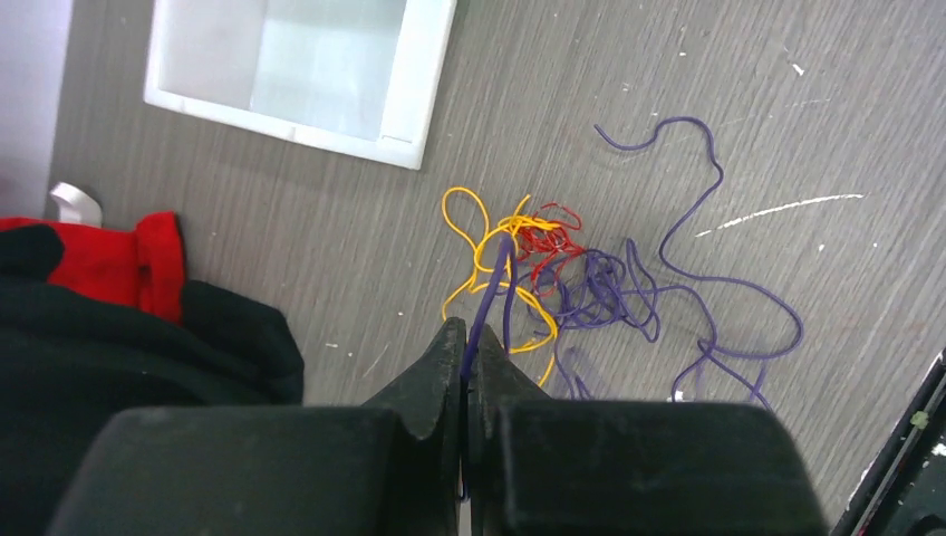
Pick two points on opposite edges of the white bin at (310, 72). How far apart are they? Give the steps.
Actual size ~ 18.7 cm
Edges: (152, 23), (436, 85)
Size in the image = sqrt((436 - 152)**2 + (85 - 23)**2) = 291 px
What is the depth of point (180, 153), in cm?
41.2
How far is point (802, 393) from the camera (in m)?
0.262
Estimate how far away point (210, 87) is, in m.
0.341
